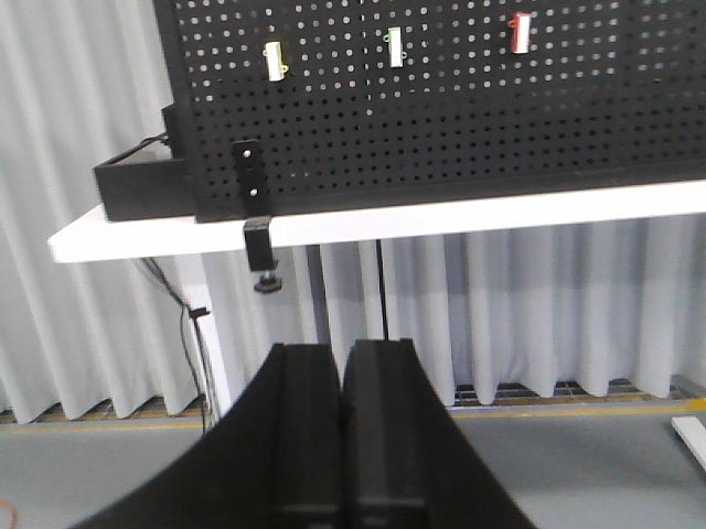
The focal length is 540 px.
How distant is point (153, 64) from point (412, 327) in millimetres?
931

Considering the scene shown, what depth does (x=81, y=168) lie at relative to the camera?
1427 millimetres

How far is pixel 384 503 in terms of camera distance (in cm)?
7.3

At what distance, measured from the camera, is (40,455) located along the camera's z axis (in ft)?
5.012

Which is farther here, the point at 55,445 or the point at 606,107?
the point at 55,445

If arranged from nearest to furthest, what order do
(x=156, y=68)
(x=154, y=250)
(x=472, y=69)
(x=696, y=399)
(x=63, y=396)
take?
1. (x=472, y=69)
2. (x=154, y=250)
3. (x=156, y=68)
4. (x=696, y=399)
5. (x=63, y=396)

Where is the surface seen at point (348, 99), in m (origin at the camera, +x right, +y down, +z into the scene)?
(0.008, -0.154, 0.588)

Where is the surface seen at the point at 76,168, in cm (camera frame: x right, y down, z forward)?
(-68.7, -19.1, 142.1)

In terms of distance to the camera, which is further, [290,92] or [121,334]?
[121,334]

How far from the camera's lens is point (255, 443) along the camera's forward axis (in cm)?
8.4

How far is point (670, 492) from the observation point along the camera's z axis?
1.201 meters

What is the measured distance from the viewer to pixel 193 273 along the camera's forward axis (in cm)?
91.8

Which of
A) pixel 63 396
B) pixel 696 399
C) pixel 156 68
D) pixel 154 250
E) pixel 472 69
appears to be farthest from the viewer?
pixel 63 396

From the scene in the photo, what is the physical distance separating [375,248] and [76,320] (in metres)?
0.905

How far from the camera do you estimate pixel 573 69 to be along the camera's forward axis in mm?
572

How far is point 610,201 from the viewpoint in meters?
0.596

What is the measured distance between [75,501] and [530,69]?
1419 millimetres

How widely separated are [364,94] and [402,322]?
0.930 m

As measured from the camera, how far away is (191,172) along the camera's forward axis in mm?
627

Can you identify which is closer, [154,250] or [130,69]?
[154,250]

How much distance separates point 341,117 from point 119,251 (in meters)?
0.309

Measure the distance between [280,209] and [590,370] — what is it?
1.182 m

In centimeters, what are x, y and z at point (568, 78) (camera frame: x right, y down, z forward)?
(24.0, -17.1, 57.5)
